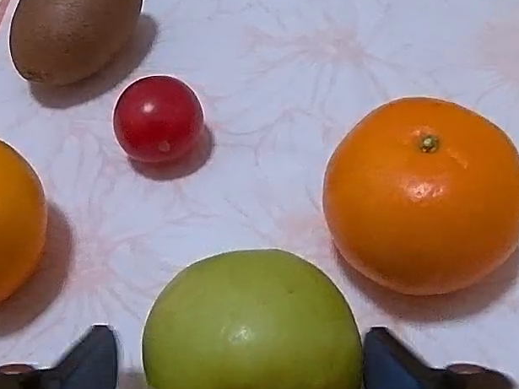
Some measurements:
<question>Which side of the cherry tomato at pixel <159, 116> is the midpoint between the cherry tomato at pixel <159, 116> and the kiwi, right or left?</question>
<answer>left</answer>
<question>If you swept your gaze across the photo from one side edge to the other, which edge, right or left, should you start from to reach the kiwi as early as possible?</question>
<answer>left</answer>
